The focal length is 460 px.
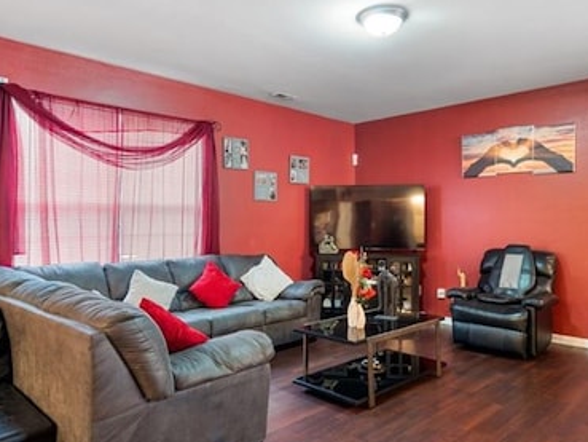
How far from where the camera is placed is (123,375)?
1.95m

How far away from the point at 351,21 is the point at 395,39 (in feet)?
1.72

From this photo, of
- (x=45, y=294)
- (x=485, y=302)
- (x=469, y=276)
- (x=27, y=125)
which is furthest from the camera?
(x=469, y=276)

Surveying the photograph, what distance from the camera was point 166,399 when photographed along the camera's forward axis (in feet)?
6.80

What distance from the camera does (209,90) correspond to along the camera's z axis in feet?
16.5

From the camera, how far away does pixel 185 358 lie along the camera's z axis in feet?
7.47

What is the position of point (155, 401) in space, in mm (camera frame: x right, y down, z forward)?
(-612, 798, 2039)

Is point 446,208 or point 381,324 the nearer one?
point 381,324

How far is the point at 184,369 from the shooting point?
219 cm

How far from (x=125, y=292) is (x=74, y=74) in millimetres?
1971

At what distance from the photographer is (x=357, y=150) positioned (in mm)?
6771

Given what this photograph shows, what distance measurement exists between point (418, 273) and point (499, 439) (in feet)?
9.56

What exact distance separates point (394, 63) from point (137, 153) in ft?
8.45

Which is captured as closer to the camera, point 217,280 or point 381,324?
point 381,324

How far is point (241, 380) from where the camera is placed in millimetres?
2373

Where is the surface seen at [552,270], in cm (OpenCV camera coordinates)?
(264, 51, 460)

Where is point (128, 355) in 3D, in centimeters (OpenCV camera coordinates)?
(-70, 57, 196)

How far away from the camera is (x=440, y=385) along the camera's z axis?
3520 millimetres

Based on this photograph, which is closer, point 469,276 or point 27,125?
point 27,125

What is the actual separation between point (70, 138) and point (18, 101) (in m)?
0.48

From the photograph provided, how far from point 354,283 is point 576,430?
169cm

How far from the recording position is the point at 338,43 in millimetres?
3710

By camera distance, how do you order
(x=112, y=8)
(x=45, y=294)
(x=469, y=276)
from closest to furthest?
(x=45, y=294) < (x=112, y=8) < (x=469, y=276)
